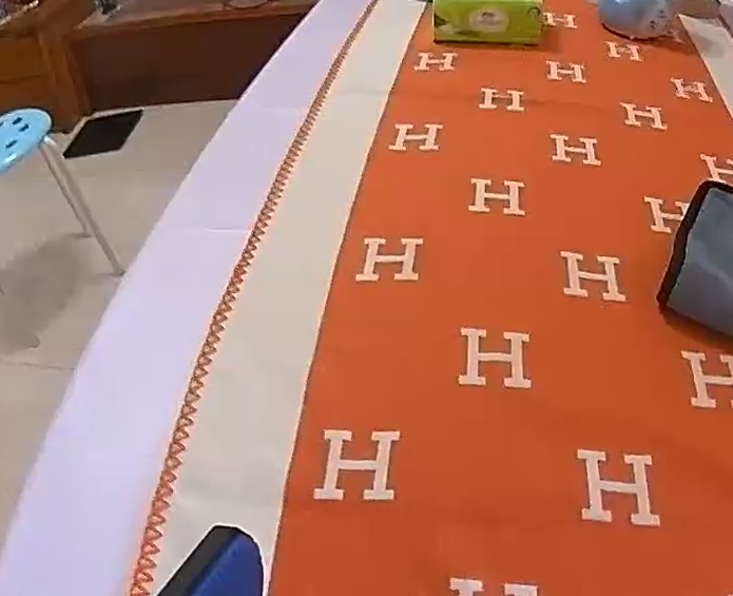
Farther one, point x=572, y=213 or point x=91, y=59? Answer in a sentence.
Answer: The farther one is point x=91, y=59.
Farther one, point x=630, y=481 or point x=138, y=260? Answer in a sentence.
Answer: The farther one is point x=138, y=260.
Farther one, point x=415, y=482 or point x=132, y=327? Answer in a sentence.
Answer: The farther one is point x=132, y=327.
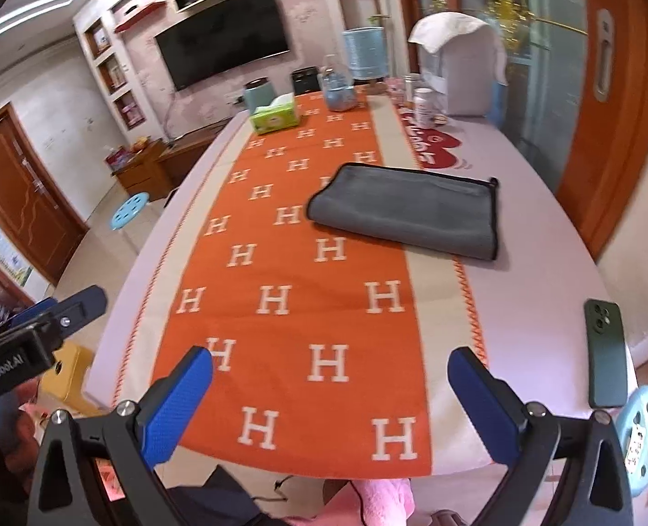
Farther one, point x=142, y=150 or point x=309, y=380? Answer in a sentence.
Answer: The farther one is point x=142, y=150.
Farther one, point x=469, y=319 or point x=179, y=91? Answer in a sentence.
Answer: The farther one is point x=179, y=91.
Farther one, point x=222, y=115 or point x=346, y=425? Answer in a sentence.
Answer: The farther one is point x=222, y=115.
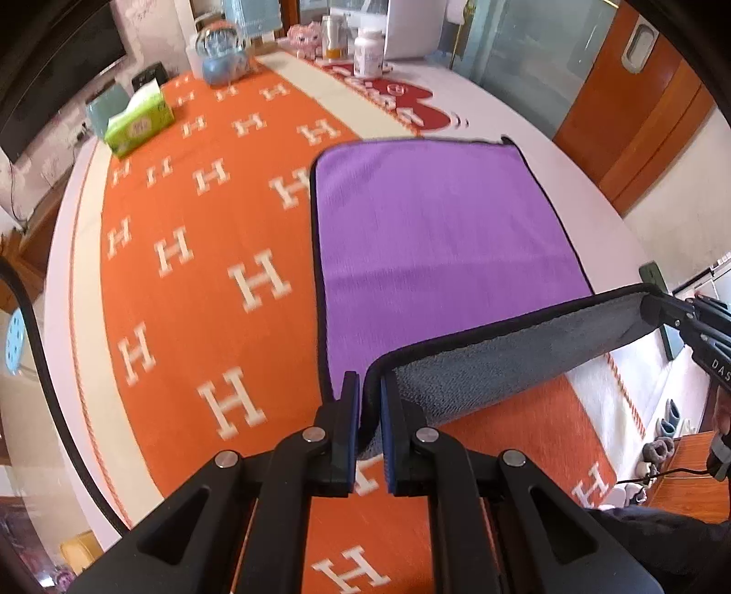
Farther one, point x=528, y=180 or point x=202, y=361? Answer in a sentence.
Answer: The farther one is point x=528, y=180.
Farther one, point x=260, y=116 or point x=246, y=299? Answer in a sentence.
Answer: The farther one is point x=260, y=116.
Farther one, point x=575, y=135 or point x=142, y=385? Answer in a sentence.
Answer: The farther one is point x=575, y=135.
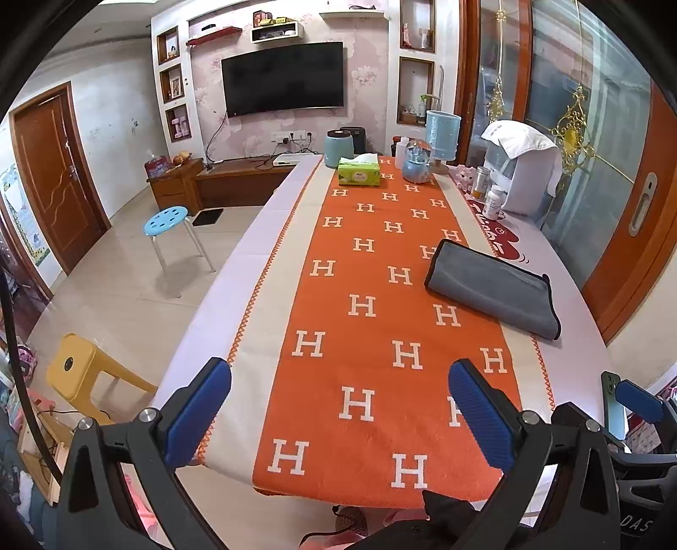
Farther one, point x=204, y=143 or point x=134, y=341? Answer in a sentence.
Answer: The farther one is point x=204, y=143.
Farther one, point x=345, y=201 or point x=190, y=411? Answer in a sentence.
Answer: The farther one is point x=345, y=201.
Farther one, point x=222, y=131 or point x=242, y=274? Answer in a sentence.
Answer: The farther one is point x=222, y=131.
